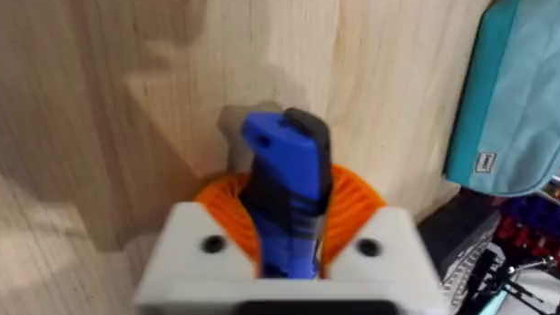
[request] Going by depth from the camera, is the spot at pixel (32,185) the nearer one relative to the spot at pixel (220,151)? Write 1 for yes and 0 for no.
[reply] 1
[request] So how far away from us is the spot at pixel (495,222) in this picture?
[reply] approx. 46.2 cm
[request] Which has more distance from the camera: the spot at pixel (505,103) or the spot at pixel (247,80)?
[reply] the spot at pixel (505,103)
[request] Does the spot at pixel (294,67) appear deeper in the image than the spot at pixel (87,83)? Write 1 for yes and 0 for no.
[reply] 1
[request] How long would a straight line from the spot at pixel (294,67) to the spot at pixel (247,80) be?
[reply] approx. 3.2 cm
